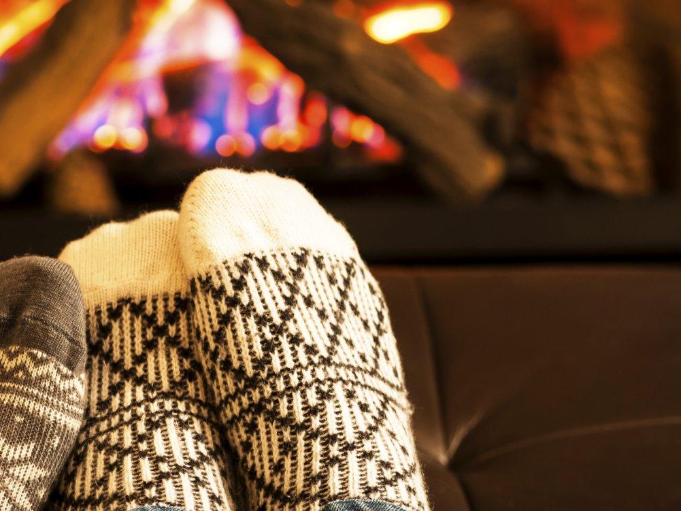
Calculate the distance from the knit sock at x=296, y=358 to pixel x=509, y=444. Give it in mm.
132 mm
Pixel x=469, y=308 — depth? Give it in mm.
993 mm
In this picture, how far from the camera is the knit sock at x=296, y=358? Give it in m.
0.899 m
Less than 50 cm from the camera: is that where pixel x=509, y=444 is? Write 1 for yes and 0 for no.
0
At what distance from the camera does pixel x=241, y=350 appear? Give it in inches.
35.4 in
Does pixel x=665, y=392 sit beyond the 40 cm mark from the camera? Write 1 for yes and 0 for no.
1
